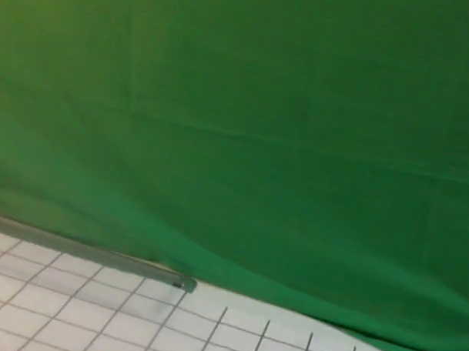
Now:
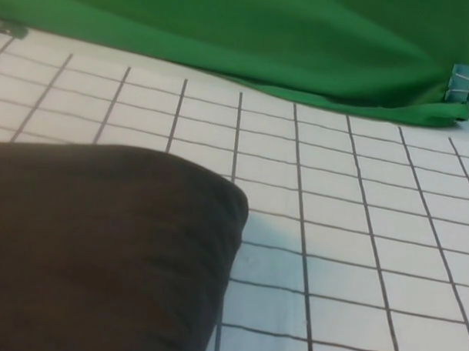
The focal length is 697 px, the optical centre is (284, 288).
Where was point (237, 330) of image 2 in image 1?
out of view
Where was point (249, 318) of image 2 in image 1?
out of view
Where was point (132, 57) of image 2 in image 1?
[272, 309]
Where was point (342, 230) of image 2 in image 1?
out of view
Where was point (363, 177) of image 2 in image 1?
out of view
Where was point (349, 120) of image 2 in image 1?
out of view
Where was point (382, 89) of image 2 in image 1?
out of view
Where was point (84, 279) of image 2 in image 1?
out of view
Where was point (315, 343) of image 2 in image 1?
out of view
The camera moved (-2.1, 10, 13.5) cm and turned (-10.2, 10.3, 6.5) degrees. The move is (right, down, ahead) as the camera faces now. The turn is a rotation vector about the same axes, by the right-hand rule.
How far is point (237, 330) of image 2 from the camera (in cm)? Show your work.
Same point in image 1: out of view, so can't triangulate
Depth by eye ≈ 35.9 cm
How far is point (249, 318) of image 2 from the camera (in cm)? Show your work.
Same point in image 1: out of view, so can't triangulate
Depth by eye ≈ 36.9 cm
